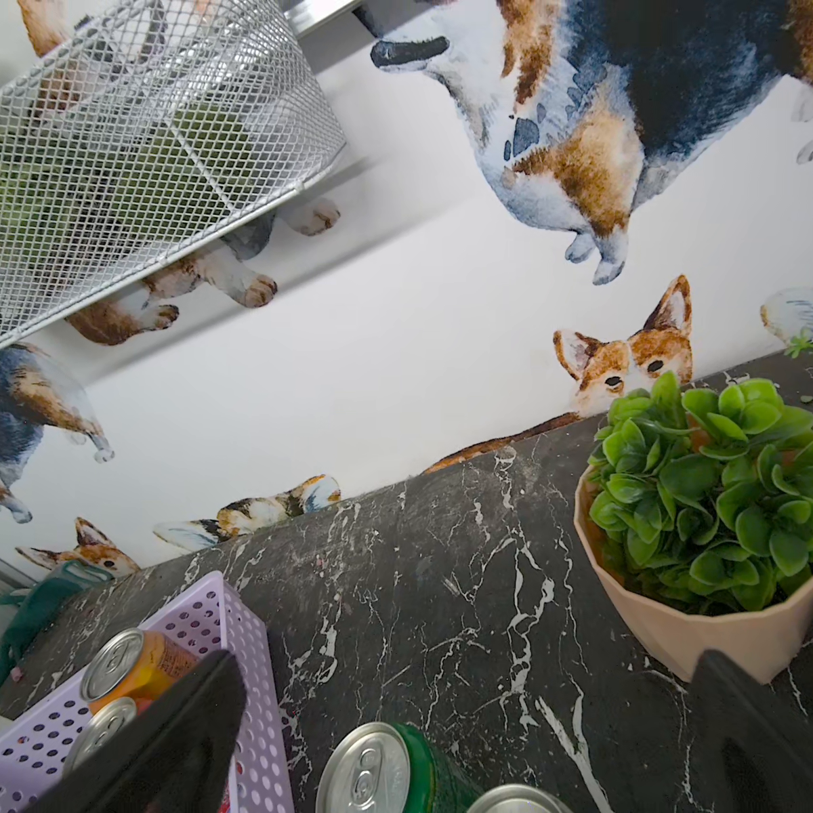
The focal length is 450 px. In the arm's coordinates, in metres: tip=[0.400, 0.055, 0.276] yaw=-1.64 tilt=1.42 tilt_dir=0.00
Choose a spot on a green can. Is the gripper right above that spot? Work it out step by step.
Green can: at (389, 772)
Spot straight below the gripper: below the picture
Offset right in the picture ≈ -0.108 m
Offset up in the picture ≈ 0.040 m
Picture right, in the arm's axes = (cos(yaw), sin(yaw)) = (cos(-1.64), sin(-1.64)) = (-0.069, -0.998)
Picture up, in the arm's axes = (-sin(yaw), cos(yaw)) = (0.998, -0.069)
Move = offset right × picture right + offset up × picture up = -0.108 × (-0.069, -0.998) + 0.040 × (0.998, -0.069) = (0.047, 0.105) m
Goal = tip + move = (0.400, 0.055) + (0.047, 0.105) = (0.447, 0.160) m
Length of the move = √(0.047² + 0.105²) = 0.115 m
Lined up (within 0.02 m)? 0.115 ≥ 0.02, so no
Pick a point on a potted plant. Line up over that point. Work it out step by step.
Potted plant: at (714, 501)
Spot straight below the gripper: below the picture
Offset right in the picture ≈ 0.085 m
Offset up in the picture ≈ 0.116 m
Picture right, in the arm's axes = (cos(yaw), sin(yaw)) = (cos(-1.64), sin(-1.64)) = (-0.069, -0.998)
Picture up, in the arm's axes = (-sin(yaw), cos(yaw)) = (0.998, -0.069)
Move = offset right × picture right + offset up × picture up = 0.085 × (-0.069, -0.998) + 0.116 × (0.998, -0.069) = (0.110, -0.093) m
Goal = tip + move = (0.400, 0.055) + (0.110, -0.093) = (0.510, -0.038) m
Length of the move = √(0.110² + (-0.093)²) = 0.144 m
Lined up already (within 0.02 m)? 0.144 ≥ 0.02, so no
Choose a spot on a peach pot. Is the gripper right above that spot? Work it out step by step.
Peach pot: at (759, 639)
Spot straight below the gripper: below the picture
Offset right in the picture ≈ 0.085 m
Offset up in the picture ≈ 0.073 m
Picture right, in the arm's axes = (cos(yaw), sin(yaw)) = (cos(-1.64), sin(-1.64)) = (-0.069, -0.998)
Picture up, in the arm's axes = (-sin(yaw), cos(yaw)) = (0.998, -0.069)
Move = offset right × picture right + offset up × picture up = 0.085 × (-0.069, -0.998) + 0.073 × (0.998, -0.069) = (0.067, -0.090) m
Goal = tip + move = (0.400, 0.055) + (0.067, -0.090) = (0.467, -0.035) m
Length of the move = √(0.067² + (-0.090)²) = 0.112 m
Lined up (within 0.02 m)? 0.112 ≥ 0.02, so no
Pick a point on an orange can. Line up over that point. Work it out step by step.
Orange can: at (141, 662)
Spot straight below the gripper: below the picture
Offset right in the picture ≈ -0.357 m
Offset up in the picture ≈ 0.139 m
Picture right, in the arm's axes = (cos(yaw), sin(yaw)) = (cos(-1.64), sin(-1.64)) = (-0.069, -0.998)
Picture up, in the arm's axes = (-sin(yaw), cos(yaw)) = (0.998, -0.069)
Move = offset right × picture right + offset up × picture up = -0.357 × (-0.069, -0.998) + 0.139 × (0.998, -0.069) = (0.163, 0.347) m
Goal = tip + move = (0.400, 0.055) + (0.163, 0.347) = (0.563, 0.402) m
Length of the move = √(0.163² + 0.347²) = 0.383 m
Lined up already (within 0.02 m)? 0.383 ≥ 0.02, so no
